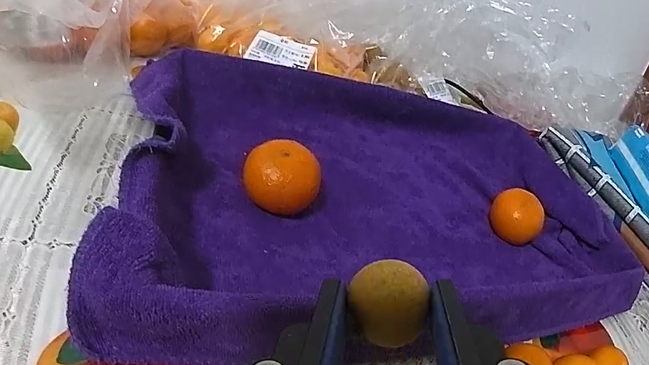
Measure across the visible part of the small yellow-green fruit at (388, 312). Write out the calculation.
Real size ≈ 2.7 cm
Opposite edges: (388, 259), (388, 349)
Size in pixels = 349 − 259 = 90 px
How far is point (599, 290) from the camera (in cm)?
23.8
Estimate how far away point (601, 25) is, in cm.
56.5
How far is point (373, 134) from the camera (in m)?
0.341
